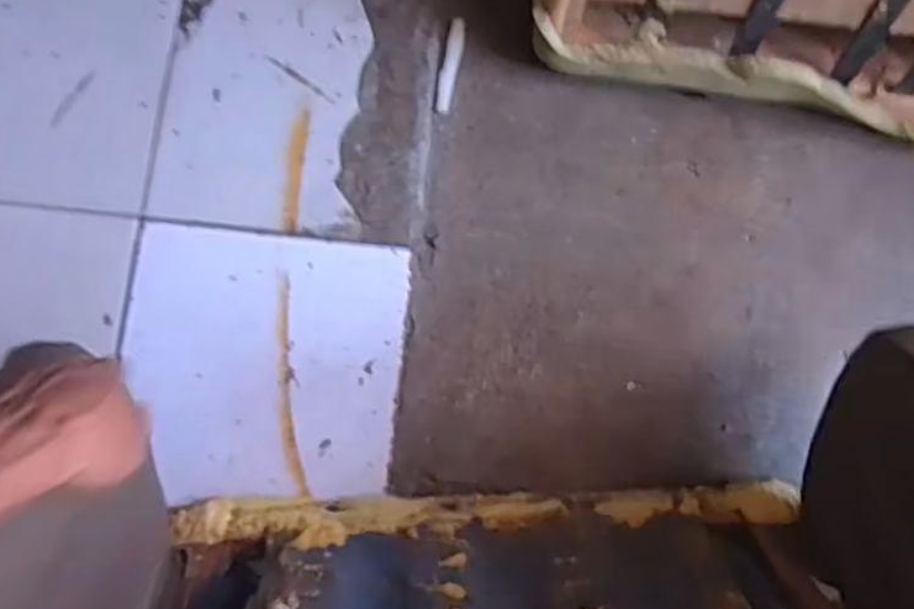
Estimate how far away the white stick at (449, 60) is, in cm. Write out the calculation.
Endpoints: (460, 18), (438, 115)
True size ≈ 11.5 cm
Apparent size = √((460 − 438)² + (115 − 18)²) = 99 px
Focal length ≈ 780 px
Depth = focal length × true size / apparent size = 780 × 11.5 / 99 = 90.6 cm
